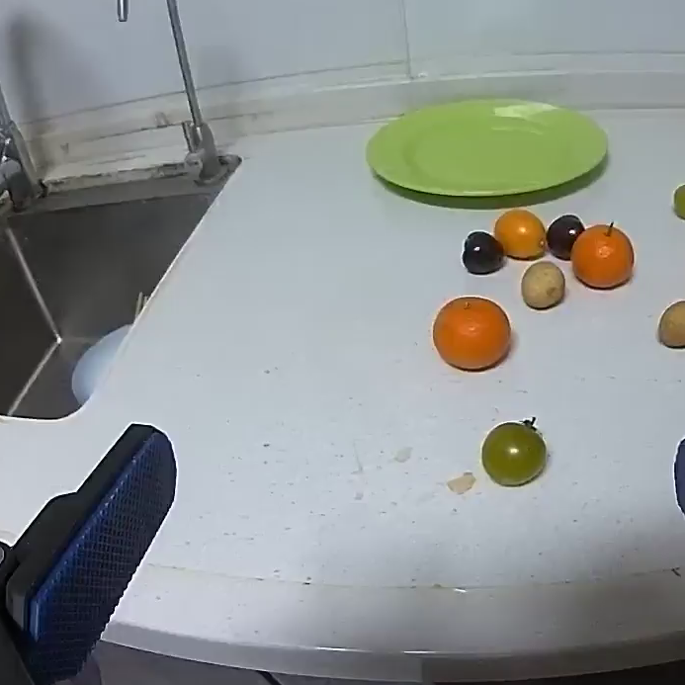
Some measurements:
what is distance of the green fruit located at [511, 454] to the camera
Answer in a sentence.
The green fruit located at [511, 454] sits 25.5 cm from the camera.
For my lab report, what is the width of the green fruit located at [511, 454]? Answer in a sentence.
In reality, the green fruit located at [511, 454] is 2.9 cm wide.
